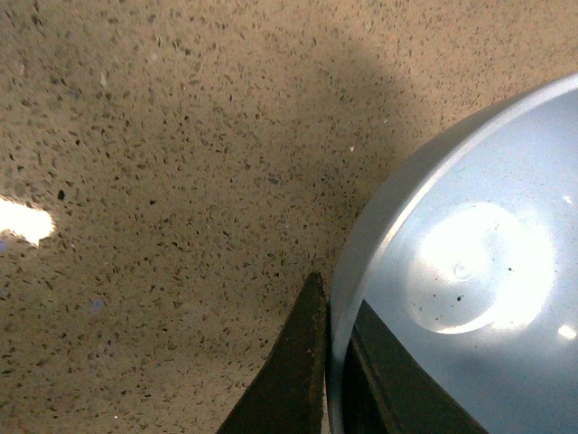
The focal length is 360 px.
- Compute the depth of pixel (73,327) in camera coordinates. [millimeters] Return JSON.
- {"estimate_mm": 118}
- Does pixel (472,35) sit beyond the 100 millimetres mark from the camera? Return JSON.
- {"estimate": true}
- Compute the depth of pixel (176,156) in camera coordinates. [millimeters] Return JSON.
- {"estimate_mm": 131}
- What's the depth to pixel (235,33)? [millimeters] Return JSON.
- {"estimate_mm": 136}
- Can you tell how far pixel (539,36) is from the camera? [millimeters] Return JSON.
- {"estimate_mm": 237}
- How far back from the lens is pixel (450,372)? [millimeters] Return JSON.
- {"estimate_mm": 141}
